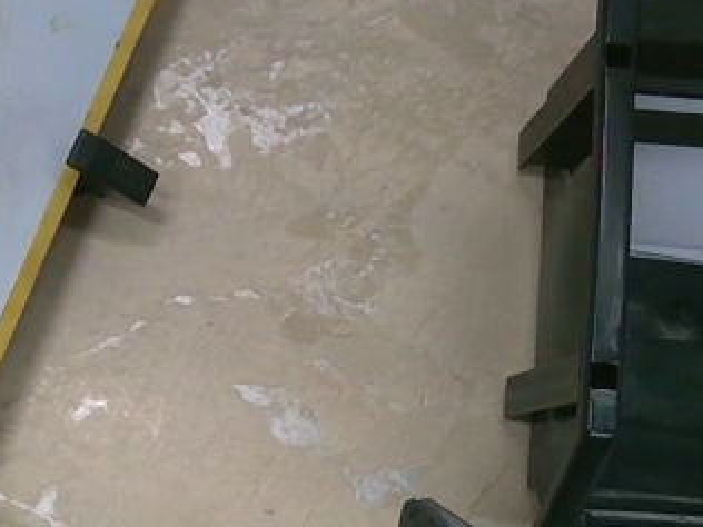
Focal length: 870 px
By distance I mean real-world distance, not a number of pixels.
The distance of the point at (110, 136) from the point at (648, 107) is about 19.6cm.
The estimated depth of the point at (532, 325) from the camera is 32.3cm.
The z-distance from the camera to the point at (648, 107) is 33.8cm.
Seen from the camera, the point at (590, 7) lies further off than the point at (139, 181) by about 6.3cm.
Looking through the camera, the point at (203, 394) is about 30.2cm away.
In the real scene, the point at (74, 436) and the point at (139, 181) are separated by 9.3cm, point to point.
